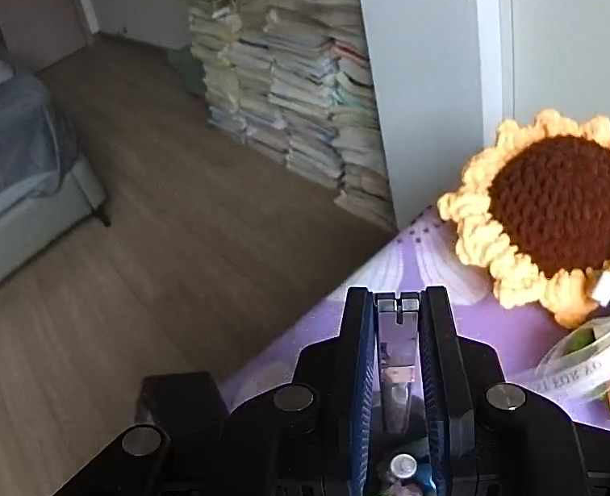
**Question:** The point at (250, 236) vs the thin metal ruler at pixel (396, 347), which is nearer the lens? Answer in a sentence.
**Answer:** It's the thin metal ruler at pixel (396, 347).

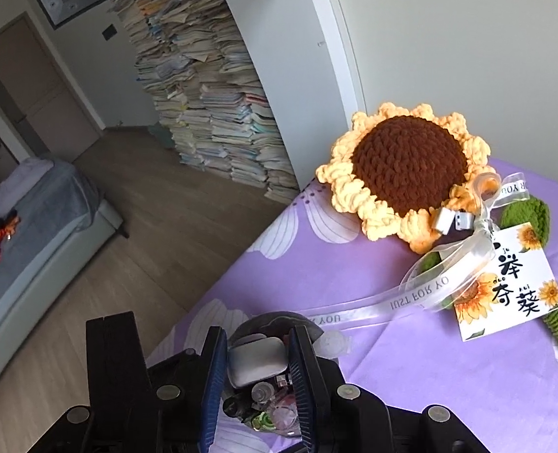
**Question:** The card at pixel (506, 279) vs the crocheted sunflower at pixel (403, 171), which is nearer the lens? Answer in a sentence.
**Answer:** It's the card.

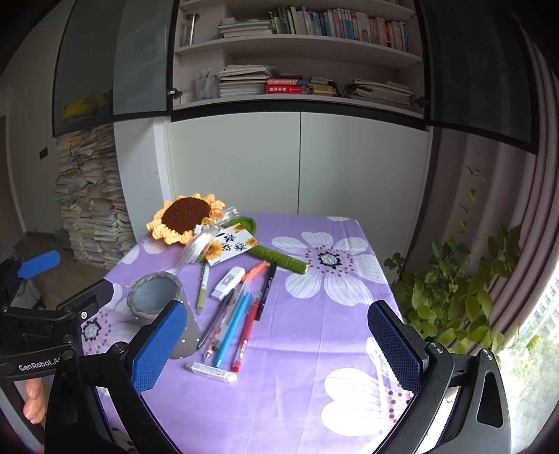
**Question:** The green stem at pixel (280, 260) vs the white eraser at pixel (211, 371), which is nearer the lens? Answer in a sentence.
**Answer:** It's the white eraser.

